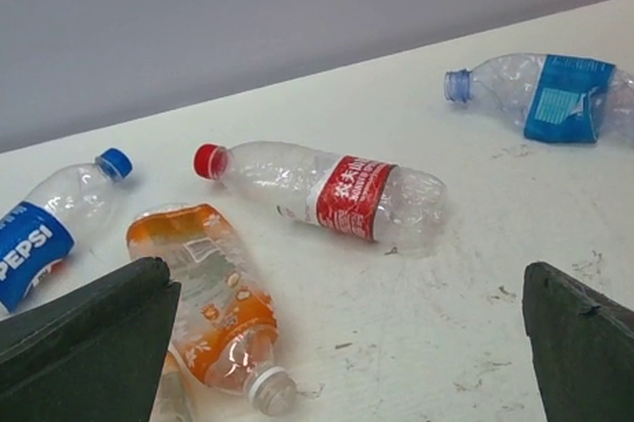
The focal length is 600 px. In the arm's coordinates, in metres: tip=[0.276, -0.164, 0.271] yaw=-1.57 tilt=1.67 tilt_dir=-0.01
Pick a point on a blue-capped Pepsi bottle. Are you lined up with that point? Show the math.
Blue-capped Pepsi bottle: at (6, 252)
Spot straight below the gripper: below the image
Error right in the image ≈ -0.311 m
Error up in the image ≈ 0.211 m
Image right, in the arm's axes = (cos(yaw), sin(yaw)) = (cos(-1.57), sin(-1.57)) = (0.001, -1.000)
Image up, in the arm's axes = (-sin(yaw), cos(yaw)) = (1.000, 0.001)
Move = error right × image right + error up × image up = -0.311 × (0.001, -1.000) + 0.211 × (1.000, 0.001) = (0.211, 0.311) m
Target = tip + move = (0.276, -0.164) + (0.211, 0.311) = (0.487, 0.147) m
Length of the move = √(0.211² + 0.311²) = 0.376 m
Lined up (within 0.02 m)? 0.376 ≥ 0.02, so no
